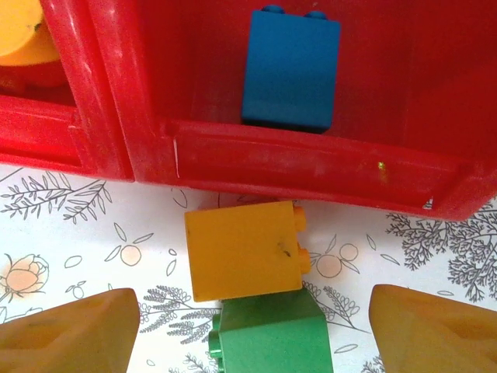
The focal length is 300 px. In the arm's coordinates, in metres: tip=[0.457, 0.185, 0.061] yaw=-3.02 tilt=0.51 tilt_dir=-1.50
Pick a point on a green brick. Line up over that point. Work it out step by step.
Green brick: at (269, 341)
Where the gripper would land: (253, 291)
Offset right in the image ≈ 0.005 m
Offset up in the image ≈ -0.018 m
Image right, in the arm's axes = (cos(yaw), sin(yaw)) = (cos(-3.02), sin(-3.02)) = (-0.993, -0.121)
Image up, in the arm's axes = (-sin(yaw), cos(yaw)) = (0.121, -0.993)
Move = offset right * image right + offset up * image up = 0.005 * (-0.993, -0.121) + (-0.018) * (0.121, -0.993) = (-0.007, 0.017) m
New position = tip + move = (0.457, 0.185) + (-0.007, 0.017) = (0.450, 0.202) m
Distance to move = sqrt((-0.007)^2 + 0.017^2) = 0.018 m
Already lined up (within 0.02 m)? 0.018 < 0.02, so yes
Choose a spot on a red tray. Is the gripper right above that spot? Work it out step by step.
Red tray: at (311, 167)
Where the gripper would land: (253, 291)
Offset right in the image ≈ 0.019 m
Offset up in the image ≈ 0.041 m
Image right, in the arm's axes = (cos(yaw), sin(yaw)) = (cos(-3.02), sin(-3.02)) = (-0.993, -0.121)
Image up, in the arm's axes = (-sin(yaw), cos(yaw)) = (0.121, -0.993)
Move = offset right * image right + offset up * image up = 0.019 * (-0.993, -0.121) + 0.041 * (0.121, -0.993) = (-0.014, -0.043) m
New position = tip + move = (0.457, 0.185) + (-0.014, -0.043) = (0.443, 0.142) m
Distance to move = sqrt((-0.014)^2 + (-0.043)^2) = 0.045 m
Lined up (within 0.02 m)? 0.045 >= 0.02, so no
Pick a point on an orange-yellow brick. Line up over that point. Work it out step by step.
Orange-yellow brick: at (245, 249)
Where the gripper would land: (253, 291)
Offset right in the image ≈ -0.003 m
Offset up in the image ≈ 0.015 m
Image right, in the arm's axes = (cos(yaw), sin(yaw)) = (cos(-3.02), sin(-3.02)) = (-0.993, -0.121)
Image up, in the arm's axes = (-sin(yaw), cos(yaw)) = (0.121, -0.993)
Move = offset right * image right + offset up * image up = -0.003 * (-0.993, -0.121) + 0.015 * (0.121, -0.993) = (0.005, -0.015) m
New position = tip + move = (0.457, 0.185) + (0.005, -0.015) = (0.462, 0.170) m
Distance to move = sqrt(0.005^2 + (-0.015)^2) = 0.016 m
Already lined up (within 0.02 m)? 0.016 < 0.02, so yes
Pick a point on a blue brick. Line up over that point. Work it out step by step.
Blue brick: at (291, 70)
Where the gripper would land: (253, 291)
Offset right in the image ≈ 0.014 m
Offset up in the image ≈ 0.076 m
Image right, in the arm's axes = (cos(yaw), sin(yaw)) = (cos(-3.02), sin(-3.02)) = (-0.993, -0.121)
Image up, in the arm's axes = (-sin(yaw), cos(yaw)) = (0.121, -0.993)
Move = offset right * image right + offset up * image up = 0.014 * (-0.993, -0.121) + 0.076 * (0.121, -0.993) = (-0.005, -0.077) m
New position = tip + move = (0.457, 0.185) + (-0.005, -0.077) = (0.452, 0.108) m
Distance to move = sqrt((-0.005)^2 + (-0.077)^2) = 0.077 m
Already lined up (within 0.02 m)? 0.077 >= 0.02, so no
